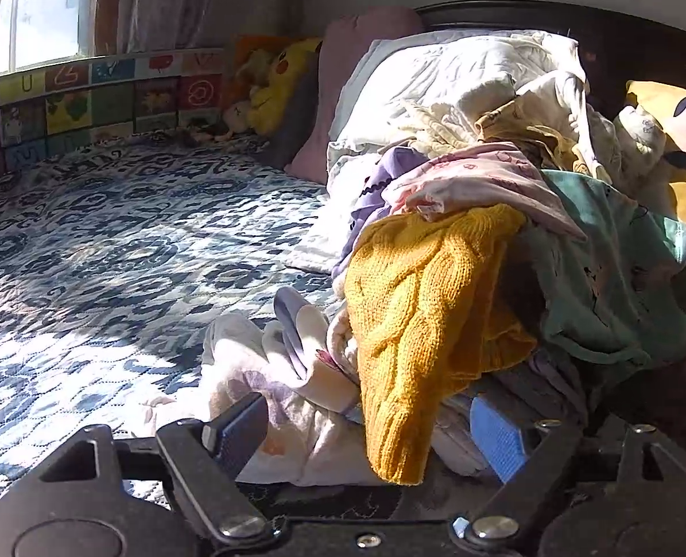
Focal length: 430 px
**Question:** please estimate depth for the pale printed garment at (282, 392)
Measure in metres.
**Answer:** 0.344 metres.

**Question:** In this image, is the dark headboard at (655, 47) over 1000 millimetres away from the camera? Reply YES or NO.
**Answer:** NO.

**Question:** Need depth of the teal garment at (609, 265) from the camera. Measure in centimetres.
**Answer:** 42.0 centimetres.

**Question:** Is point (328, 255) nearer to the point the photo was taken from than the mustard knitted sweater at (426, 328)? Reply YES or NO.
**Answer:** NO.

